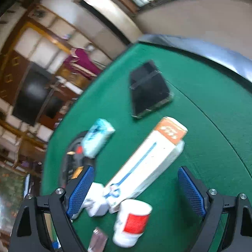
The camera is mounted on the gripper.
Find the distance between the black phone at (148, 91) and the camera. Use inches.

8.9

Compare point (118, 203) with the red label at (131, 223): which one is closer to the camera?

red label at (131, 223)

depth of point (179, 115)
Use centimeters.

16.2

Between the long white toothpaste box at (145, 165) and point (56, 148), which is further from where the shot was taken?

point (56, 148)

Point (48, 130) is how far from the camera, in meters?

2.393

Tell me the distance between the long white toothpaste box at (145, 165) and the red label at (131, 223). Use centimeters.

7.2

